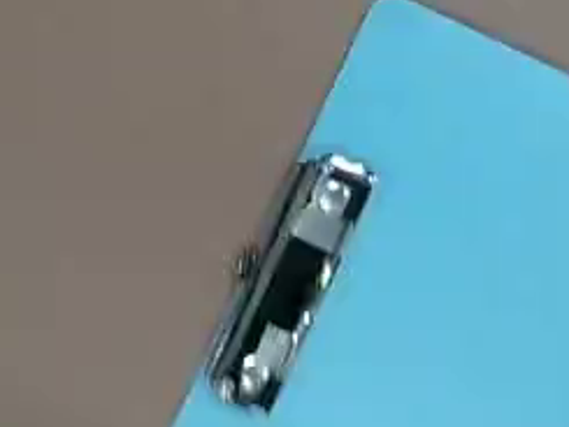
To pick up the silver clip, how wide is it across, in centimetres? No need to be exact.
about 3 cm

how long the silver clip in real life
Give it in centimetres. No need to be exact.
about 10 cm

